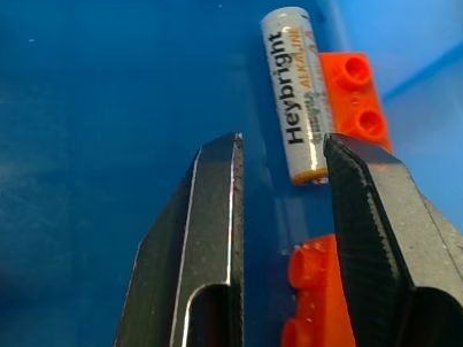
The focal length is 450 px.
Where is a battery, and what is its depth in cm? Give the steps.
Pixel: (299, 87)
Endpoints: (284, 7), (317, 183)
Size in pixels = sqrt((317 - 284)^2 + (183 - 7)^2) = 179 px
Physical size: about 5.3 cm
Distance = focal length * physical size / size in pixels = 450 * 5.3 / 179 = 13.3 cm
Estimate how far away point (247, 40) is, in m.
0.140
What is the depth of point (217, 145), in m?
0.094
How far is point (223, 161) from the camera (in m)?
0.085
